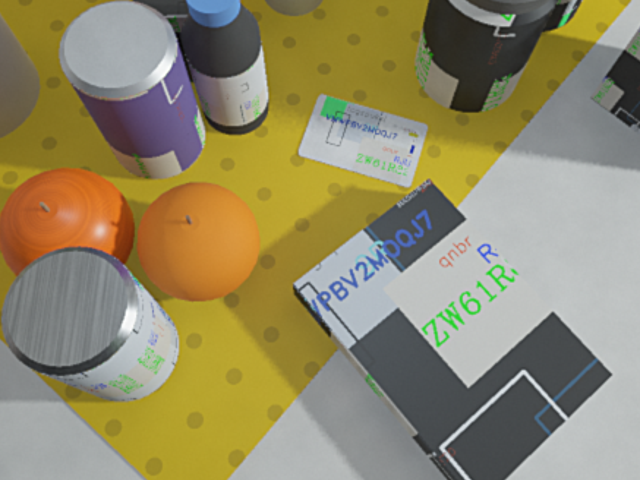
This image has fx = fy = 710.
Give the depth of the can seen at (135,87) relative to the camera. I'd estimate 40.3 centimeters.
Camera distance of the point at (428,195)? 48.4 centimeters or so.
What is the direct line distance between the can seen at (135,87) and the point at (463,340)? They're about 25.1 centimeters apart.
